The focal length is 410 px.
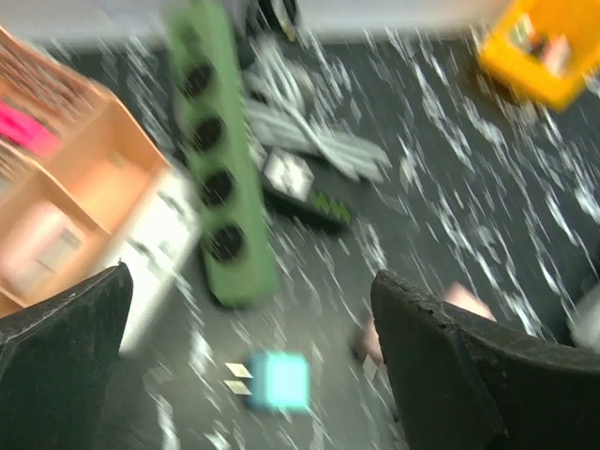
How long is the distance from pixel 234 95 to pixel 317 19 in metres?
0.273

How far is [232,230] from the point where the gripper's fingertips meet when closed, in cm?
18.1

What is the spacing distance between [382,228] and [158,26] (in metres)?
0.351

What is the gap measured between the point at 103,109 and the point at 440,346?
0.313 metres

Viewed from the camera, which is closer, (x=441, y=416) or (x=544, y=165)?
(x=441, y=416)

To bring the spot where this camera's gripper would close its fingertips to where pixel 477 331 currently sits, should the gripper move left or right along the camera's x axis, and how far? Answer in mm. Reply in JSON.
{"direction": "right", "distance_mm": 58}

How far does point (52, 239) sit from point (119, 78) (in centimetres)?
22.3

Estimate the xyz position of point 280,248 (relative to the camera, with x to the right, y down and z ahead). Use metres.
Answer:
(-0.019, 0.023, 0.389)

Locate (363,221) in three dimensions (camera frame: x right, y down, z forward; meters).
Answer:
(0.063, -0.003, 0.426)

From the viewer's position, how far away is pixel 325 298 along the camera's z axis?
379mm

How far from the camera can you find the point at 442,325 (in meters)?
0.097

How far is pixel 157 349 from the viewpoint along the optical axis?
0.320 metres

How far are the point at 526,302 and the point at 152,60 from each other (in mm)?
479

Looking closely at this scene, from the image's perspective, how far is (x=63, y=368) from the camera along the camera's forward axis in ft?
0.305

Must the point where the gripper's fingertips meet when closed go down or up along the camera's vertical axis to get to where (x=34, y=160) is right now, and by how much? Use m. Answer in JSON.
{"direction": "up", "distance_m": 0.065}

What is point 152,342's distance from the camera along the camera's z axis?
321mm

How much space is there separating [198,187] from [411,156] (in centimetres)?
26.1

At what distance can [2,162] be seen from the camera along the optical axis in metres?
0.308

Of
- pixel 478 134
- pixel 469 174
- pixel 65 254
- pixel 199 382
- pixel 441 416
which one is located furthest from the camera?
pixel 478 134

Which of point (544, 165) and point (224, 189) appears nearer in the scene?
point (224, 189)

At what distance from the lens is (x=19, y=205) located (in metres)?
0.264

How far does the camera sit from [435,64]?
566 mm

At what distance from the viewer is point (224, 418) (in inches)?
12.30

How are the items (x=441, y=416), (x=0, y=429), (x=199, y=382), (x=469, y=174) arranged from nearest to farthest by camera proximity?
(x=0, y=429), (x=441, y=416), (x=199, y=382), (x=469, y=174)

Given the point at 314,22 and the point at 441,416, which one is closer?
the point at 441,416

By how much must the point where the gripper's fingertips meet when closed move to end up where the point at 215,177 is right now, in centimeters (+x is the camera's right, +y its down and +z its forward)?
(-5.0, -5.8, 17.7)

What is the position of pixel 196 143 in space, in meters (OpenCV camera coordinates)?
(-0.086, -0.067, 0.330)
